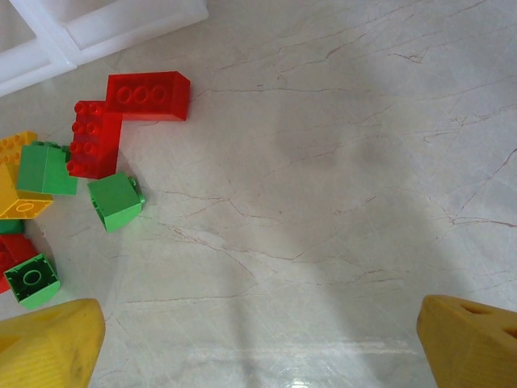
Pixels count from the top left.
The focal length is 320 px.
Which way should the green lego at 44,173 slide to get closer to the centre of the photo, right or left?
Right.
If the right side of the image is trimmed away right up to the gripper, is the red lego at 142,96 removed?
No.
To slide the studded red block at 17,250 away from the green block at 117,197, which way do I push it, right or left, from the camera's view?
Left.
Quick one: tapping the studded red block at 17,250 to move it nearer the red lego at 142,96. left or right side, as seen in the image?
Left.
If the green lego at 44,173 were dragged vertically to the bottom of the photo, would the bottom-left quarter contain it?
Yes.
Which side should I shove the green block at 117,197 from, right or left, so it slides out of the frame across the more distant side edge?
Left.
